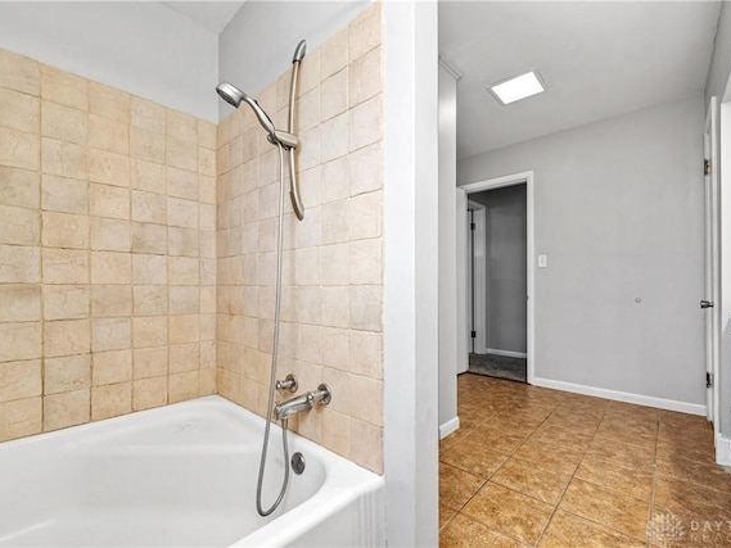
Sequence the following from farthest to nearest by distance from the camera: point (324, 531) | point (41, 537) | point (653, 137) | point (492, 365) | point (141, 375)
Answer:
point (492, 365)
point (653, 137)
point (141, 375)
point (41, 537)
point (324, 531)

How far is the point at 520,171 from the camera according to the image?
333cm

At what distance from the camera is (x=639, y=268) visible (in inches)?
106

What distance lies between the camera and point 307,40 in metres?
1.35

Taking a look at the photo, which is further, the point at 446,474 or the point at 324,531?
the point at 446,474

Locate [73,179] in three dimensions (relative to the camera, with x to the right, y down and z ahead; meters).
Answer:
(-1.17, -0.38, 1.48)

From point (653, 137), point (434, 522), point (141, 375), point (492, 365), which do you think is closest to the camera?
point (434, 522)

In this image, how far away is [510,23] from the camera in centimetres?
190

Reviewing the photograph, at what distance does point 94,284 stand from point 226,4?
142 centimetres

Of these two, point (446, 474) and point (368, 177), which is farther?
point (446, 474)

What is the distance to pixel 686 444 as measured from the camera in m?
2.01

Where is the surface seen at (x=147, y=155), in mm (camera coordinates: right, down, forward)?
(-992, -540, 1669)

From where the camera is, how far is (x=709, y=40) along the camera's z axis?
1.97 meters

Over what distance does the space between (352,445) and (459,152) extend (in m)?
3.22

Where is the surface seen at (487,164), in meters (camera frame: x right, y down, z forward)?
(1.23, -1.10, 3.56)

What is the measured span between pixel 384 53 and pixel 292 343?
1.03m

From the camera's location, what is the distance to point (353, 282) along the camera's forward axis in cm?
114

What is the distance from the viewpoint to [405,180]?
1.00m

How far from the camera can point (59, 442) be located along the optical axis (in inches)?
54.5

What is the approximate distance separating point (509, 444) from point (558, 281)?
1.64m

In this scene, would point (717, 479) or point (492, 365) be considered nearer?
point (717, 479)

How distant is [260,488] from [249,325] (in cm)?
68

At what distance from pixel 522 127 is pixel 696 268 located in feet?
5.55
